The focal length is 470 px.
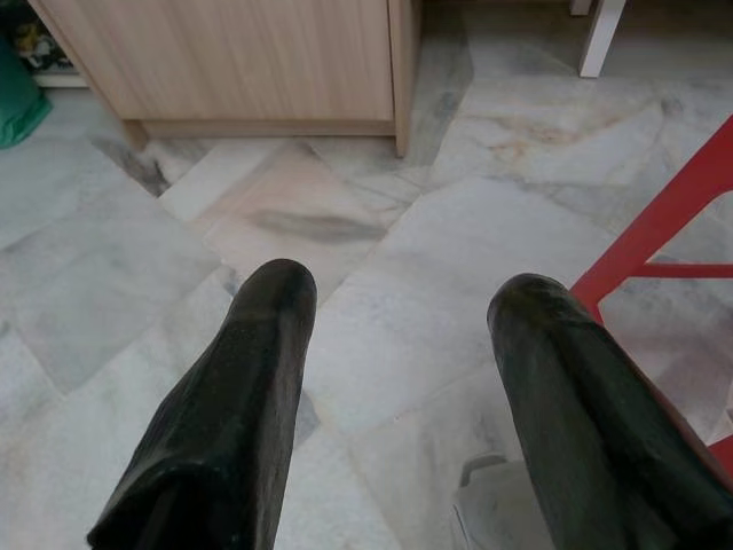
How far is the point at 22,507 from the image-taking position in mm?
616

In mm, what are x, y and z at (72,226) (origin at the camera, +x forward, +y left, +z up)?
(867, 569, 98)

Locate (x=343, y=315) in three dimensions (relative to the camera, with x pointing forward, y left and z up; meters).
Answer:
(0.722, 0.046, -0.059)

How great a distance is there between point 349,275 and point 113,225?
1.538 feet

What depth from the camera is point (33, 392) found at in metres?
0.70

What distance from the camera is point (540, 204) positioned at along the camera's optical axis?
0.81 metres

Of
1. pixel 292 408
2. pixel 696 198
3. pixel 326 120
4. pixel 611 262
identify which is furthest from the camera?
pixel 326 120

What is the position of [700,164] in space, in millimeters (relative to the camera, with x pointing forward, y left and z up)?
(368, -262, 91)

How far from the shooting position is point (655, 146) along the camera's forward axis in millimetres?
856

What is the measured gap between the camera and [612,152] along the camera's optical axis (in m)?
0.85

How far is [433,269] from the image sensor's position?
754mm

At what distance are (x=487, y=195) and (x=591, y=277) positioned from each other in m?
0.31

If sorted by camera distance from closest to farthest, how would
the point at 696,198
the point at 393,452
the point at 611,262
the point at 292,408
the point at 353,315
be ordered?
the point at 292,408 → the point at 696,198 → the point at 611,262 → the point at 393,452 → the point at 353,315

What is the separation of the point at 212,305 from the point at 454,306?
15.32 inches

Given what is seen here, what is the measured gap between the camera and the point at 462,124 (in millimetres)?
919

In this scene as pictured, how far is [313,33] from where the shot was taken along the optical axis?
26.94 inches

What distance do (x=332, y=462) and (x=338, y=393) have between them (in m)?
0.09

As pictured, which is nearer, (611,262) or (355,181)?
(611,262)

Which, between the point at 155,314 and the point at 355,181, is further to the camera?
the point at 355,181

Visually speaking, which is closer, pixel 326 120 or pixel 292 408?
pixel 292 408

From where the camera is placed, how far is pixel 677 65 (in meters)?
0.96

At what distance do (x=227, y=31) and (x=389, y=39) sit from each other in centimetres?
24.9

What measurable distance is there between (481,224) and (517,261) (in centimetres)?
9.2
